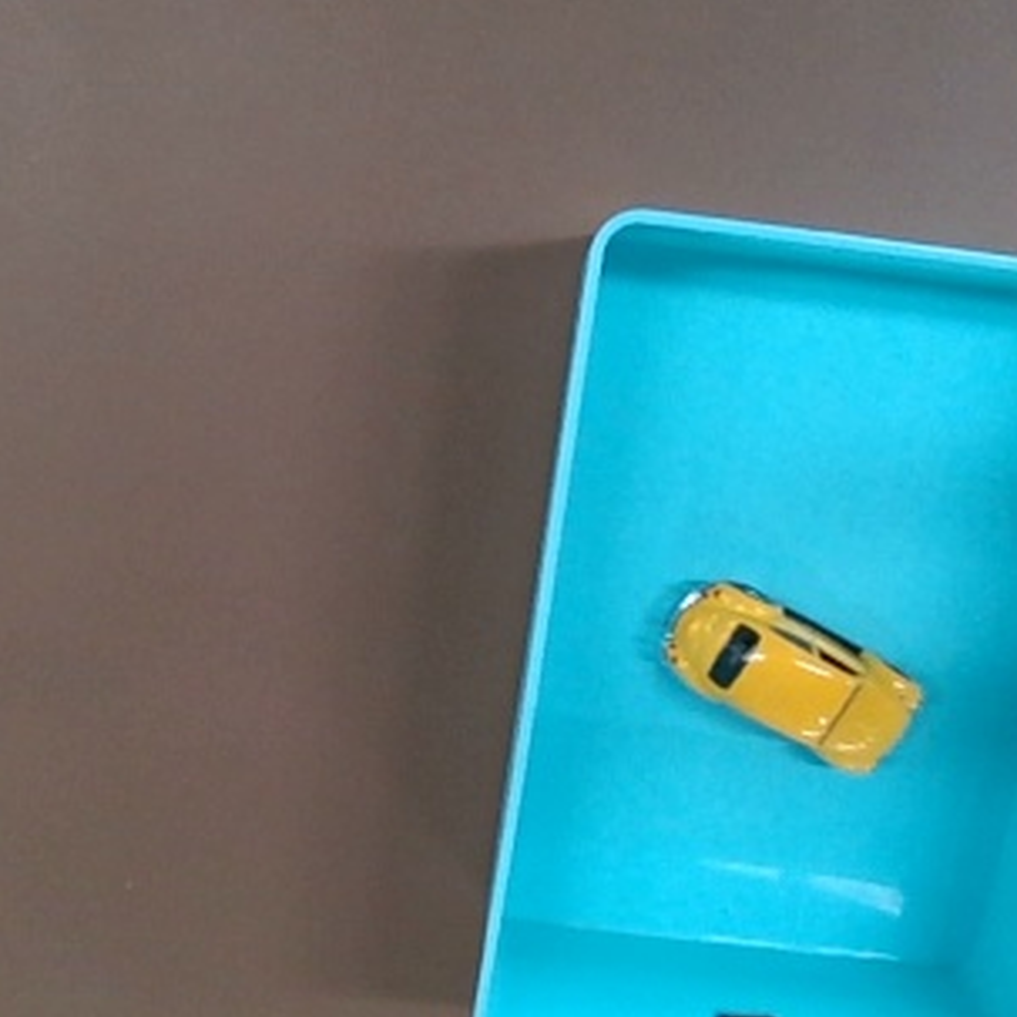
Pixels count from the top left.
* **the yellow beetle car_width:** 4.4cm
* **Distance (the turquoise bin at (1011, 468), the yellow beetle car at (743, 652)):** 13.5cm
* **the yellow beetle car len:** 10.5cm
